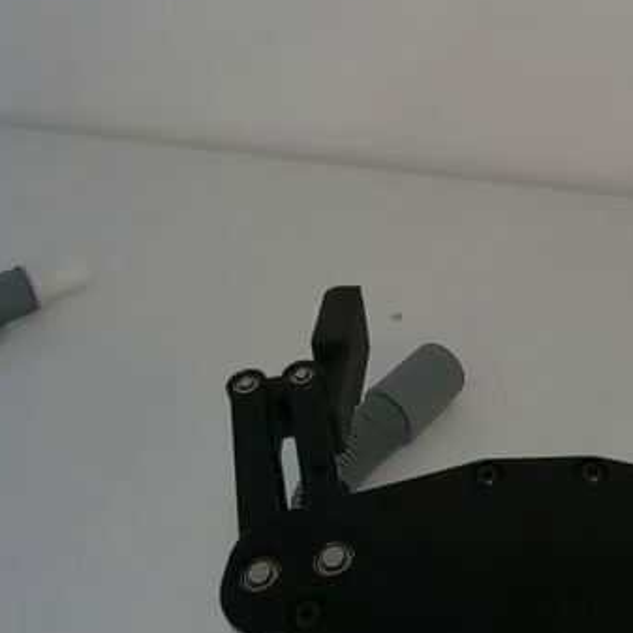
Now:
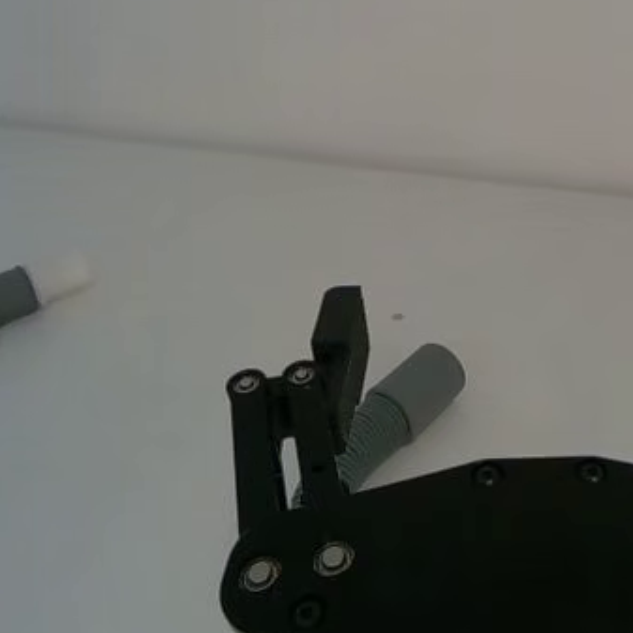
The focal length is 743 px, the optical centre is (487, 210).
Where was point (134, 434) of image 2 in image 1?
[132, 434]
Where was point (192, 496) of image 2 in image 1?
[191, 496]
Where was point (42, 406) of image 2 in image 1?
[40, 406]
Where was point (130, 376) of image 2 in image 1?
[129, 376]
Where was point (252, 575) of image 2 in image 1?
on the gripper
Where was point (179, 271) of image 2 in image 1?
[178, 271]
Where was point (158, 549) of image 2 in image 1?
[157, 549]
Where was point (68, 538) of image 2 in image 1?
[66, 538]
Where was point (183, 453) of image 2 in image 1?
[181, 453]
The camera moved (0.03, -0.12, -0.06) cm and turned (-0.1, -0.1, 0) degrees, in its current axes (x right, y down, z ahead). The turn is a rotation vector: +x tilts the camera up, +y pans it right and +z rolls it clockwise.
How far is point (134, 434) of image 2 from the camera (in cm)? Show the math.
In image 1: (132, 434)
Lens distortion: small
Without the rotation = (132, 434) rotated by (0.1, 0.1, 0) degrees = (134, 432)
Shift in y = 432 − 434 = -2 px, too small to triangulate
Depth by eye ≈ 35.7 cm
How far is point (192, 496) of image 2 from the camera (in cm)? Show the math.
In image 1: (191, 496)
Lens distortion: small
Without the rotation = (191, 496) rotated by (0.1, 0.1, 0) degrees = (193, 494)
Shift in y = 494 − 496 = -2 px, too small to triangulate
Depth by eye ≈ 32.7 cm
